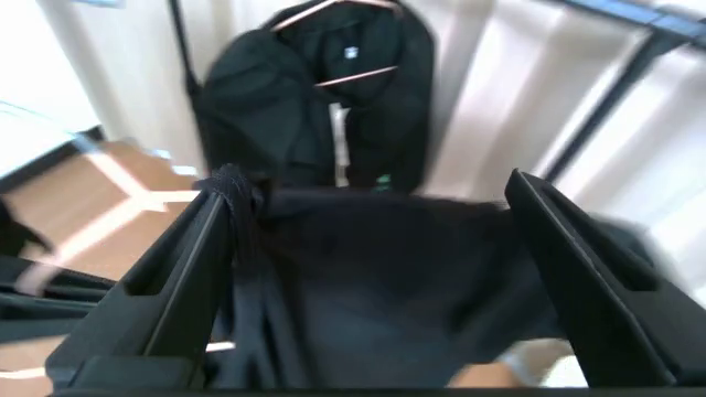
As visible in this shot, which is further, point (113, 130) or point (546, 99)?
point (113, 130)

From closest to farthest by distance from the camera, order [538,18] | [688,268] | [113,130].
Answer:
[538,18]
[688,268]
[113,130]

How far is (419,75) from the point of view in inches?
25.22

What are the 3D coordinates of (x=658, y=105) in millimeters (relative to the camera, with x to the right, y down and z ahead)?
(490, -151, 564)

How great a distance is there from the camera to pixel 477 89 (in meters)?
0.668

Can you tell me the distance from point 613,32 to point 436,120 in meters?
0.325

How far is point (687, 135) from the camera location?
55.6 cm

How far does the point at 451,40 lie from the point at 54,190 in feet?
5.757

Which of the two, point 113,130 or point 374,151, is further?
point 113,130

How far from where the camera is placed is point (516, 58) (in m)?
0.603

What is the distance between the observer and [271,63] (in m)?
0.535

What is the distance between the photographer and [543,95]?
24.11 inches

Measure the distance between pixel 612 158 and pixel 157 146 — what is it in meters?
1.412

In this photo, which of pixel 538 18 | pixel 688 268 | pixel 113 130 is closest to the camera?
pixel 538 18

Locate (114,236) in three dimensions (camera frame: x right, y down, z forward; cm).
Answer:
(-96.3, 15.0, 142.6)

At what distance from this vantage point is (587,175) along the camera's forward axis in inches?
27.97

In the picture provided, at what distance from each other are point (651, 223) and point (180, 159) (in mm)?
1411

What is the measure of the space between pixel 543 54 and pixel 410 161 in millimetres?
334

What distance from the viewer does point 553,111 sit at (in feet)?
2.003

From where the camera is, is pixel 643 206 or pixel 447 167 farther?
pixel 447 167

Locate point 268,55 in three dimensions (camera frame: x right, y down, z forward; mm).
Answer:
(-125, -216, 531)

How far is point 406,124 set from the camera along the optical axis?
2.246ft

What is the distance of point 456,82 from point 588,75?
21.0 centimetres
